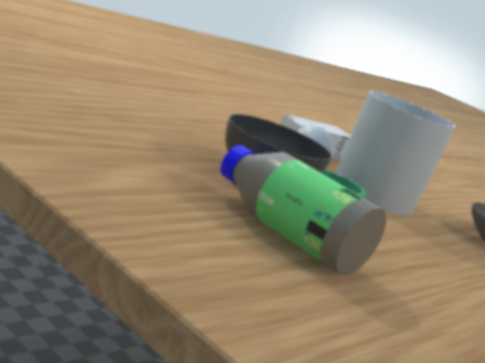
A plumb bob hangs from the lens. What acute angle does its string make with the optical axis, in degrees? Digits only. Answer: 74
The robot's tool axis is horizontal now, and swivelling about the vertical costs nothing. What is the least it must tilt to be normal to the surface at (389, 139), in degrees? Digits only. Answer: 0
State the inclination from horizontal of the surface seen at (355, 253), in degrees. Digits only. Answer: 90
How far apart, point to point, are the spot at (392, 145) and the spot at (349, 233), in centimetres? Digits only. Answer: 25
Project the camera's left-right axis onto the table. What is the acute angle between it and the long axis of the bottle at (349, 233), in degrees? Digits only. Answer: 42
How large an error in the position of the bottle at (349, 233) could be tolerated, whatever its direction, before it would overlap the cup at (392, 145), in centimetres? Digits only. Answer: 17
